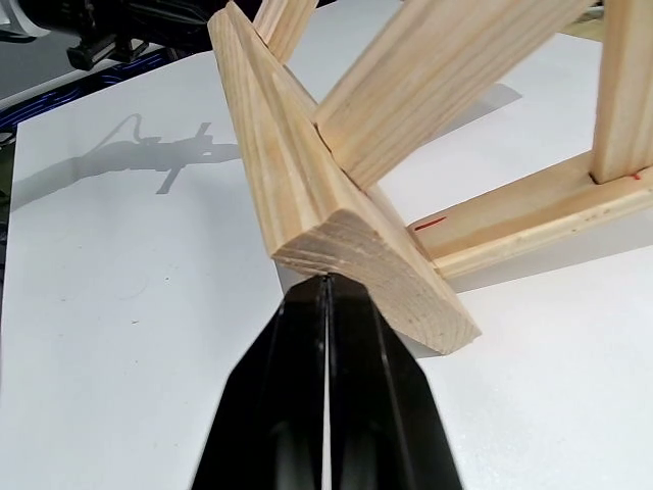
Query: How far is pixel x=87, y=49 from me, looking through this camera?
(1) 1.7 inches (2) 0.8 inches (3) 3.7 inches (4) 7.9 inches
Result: (4) 7.9 inches
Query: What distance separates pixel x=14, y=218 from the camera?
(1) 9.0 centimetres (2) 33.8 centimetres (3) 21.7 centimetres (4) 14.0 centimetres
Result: (2) 33.8 centimetres
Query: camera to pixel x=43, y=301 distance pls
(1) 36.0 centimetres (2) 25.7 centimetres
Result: (2) 25.7 centimetres
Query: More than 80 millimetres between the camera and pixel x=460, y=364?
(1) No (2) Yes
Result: (2) Yes
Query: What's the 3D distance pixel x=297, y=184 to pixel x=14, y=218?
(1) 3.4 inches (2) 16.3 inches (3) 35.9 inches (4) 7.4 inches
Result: (2) 16.3 inches
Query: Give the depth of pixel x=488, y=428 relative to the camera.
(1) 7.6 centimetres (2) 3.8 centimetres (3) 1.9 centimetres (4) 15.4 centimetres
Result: (4) 15.4 centimetres
